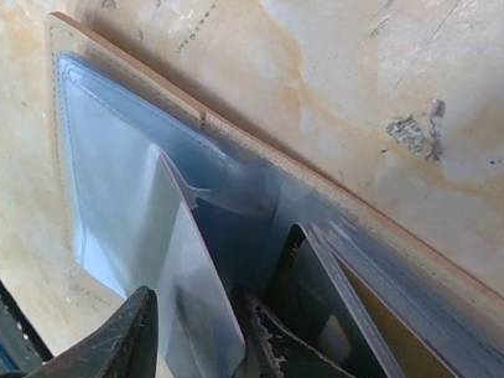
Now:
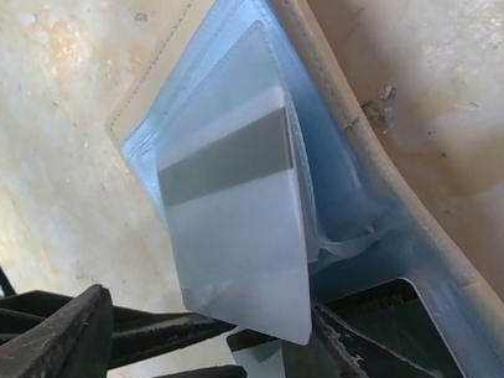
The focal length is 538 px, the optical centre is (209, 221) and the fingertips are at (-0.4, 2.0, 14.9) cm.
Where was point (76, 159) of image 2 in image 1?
[54, 165]
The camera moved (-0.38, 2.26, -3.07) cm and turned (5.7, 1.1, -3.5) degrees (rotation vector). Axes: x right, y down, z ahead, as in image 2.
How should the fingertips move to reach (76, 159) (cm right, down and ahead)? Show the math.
Match in image 1: (54, 165)
Lens distortion: small
Without the rotation = (54, 165) rotated by (-5.7, -1.1, 3.5) degrees = (46, 209)
Disparity in y = 209 - 159 = 50 px
Pixels from centre = 209 - 221 = -12 px
Depth = (focal length · move down - pixels from centre · move ahead) / disparity = (538 · 2.26 - (-12) · (-3.07)) / 50 = (1215.88 - 36.84) / 50 = 1179.04 / 50 = 23.6 cm
Right of the camera = (x - centre x) · depth / focal length = (76 - 209) · 23.6 / 538 = -5.8 cm
Down from the camera = (y - centre y) · depth / focal length = (159 - 221) · 23.6 / 538 = -2.7 cm
Offset = (right, down, depth) - fingertips = (-5.8, -2.7, 23.6) - (-0.4, 2.0, 14.9) = (-5.4, -4.7, 8.7) cm
Between the fingers? no
